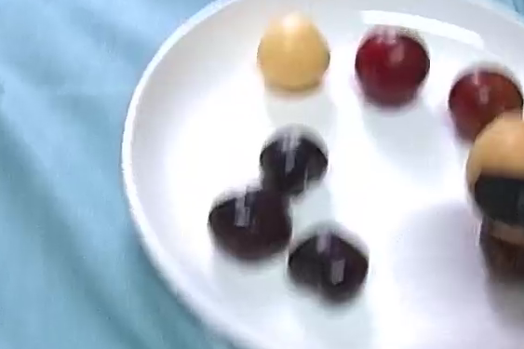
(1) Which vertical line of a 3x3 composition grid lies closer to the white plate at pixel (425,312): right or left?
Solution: right
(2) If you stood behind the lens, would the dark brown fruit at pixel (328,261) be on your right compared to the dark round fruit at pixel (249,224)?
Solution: yes
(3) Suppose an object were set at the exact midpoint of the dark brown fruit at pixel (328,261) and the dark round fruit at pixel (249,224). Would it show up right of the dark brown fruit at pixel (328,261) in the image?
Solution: no
